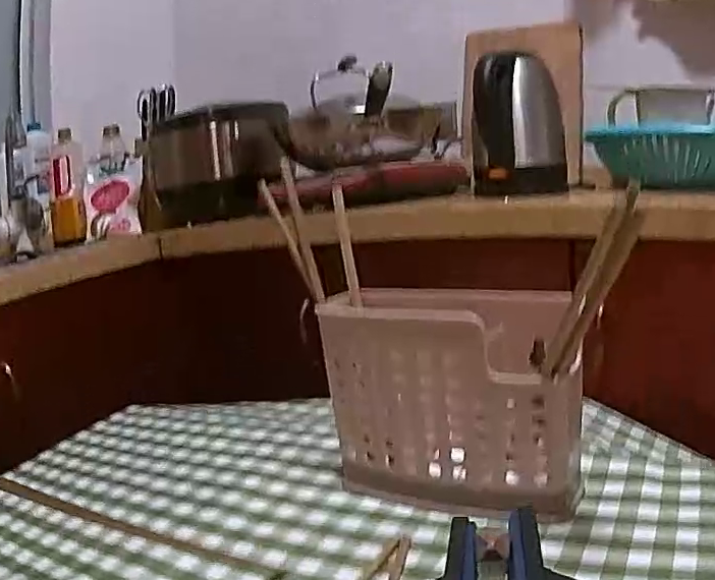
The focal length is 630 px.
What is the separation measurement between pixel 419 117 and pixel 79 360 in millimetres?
704

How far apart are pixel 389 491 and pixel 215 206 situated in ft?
2.814

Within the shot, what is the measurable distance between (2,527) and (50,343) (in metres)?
0.475

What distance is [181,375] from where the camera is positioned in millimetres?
1137

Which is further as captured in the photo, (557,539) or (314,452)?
(314,452)

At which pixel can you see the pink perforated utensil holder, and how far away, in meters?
[453,407], 0.399 meters

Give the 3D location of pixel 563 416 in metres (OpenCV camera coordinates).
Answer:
(0.129, 0.079, 0.371)

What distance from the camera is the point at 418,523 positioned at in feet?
1.350

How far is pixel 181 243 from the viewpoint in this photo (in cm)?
105.6

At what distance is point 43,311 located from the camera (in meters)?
0.892

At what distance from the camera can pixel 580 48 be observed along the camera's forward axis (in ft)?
3.762

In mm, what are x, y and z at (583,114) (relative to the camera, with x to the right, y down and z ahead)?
(442, -371, 1186)

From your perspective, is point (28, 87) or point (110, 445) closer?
point (110, 445)

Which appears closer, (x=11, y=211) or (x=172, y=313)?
(x=172, y=313)

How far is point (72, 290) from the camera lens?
37.11 inches

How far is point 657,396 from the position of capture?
682 millimetres

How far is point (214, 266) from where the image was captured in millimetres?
1032

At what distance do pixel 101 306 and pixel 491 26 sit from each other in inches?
37.76
